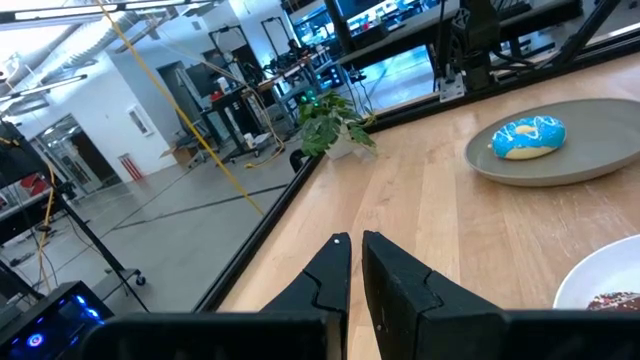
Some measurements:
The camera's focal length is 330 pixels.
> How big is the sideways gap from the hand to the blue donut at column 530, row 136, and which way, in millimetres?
About 243 mm to the right.
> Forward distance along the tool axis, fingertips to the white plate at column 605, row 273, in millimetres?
Roughly 99 mm.
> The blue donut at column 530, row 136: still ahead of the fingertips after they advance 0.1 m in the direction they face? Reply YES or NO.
YES.
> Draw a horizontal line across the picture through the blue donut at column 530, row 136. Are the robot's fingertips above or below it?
The robot's fingertips appear below the blue donut at column 530, row 136 in the picture.
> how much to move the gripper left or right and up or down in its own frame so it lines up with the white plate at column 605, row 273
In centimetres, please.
The gripper should go 19.3 cm to the right and 8.4 cm down.
